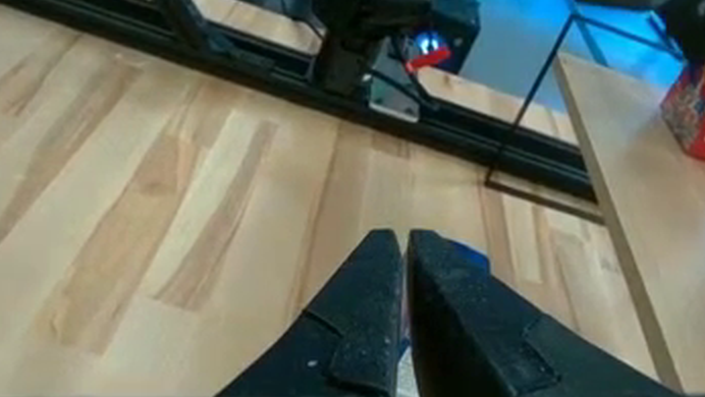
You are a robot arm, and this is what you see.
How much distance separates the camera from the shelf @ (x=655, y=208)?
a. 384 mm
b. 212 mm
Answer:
a.
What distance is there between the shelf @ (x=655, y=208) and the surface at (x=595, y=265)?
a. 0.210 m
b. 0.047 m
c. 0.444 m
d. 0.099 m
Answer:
a.
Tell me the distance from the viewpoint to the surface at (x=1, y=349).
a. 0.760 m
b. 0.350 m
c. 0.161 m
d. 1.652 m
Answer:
b.
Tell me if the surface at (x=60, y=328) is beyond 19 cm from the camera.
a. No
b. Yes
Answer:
b.
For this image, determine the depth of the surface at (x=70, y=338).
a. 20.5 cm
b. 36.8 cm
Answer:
b.
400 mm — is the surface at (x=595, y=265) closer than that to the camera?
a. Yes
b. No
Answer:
b.
